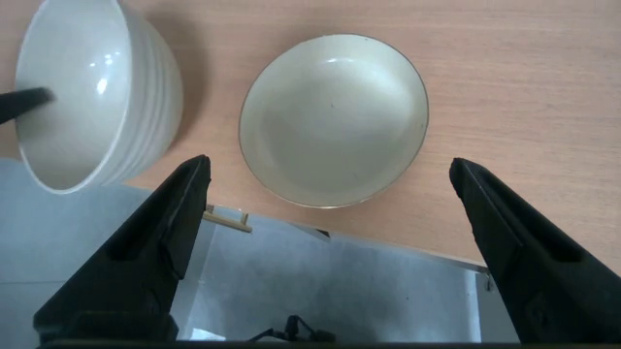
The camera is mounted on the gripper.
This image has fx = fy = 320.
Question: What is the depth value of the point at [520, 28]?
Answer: 284 millimetres

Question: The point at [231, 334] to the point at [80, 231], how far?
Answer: 616 millimetres

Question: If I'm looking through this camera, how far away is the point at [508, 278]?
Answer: 86 millimetres

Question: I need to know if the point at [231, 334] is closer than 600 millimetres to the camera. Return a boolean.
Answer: False

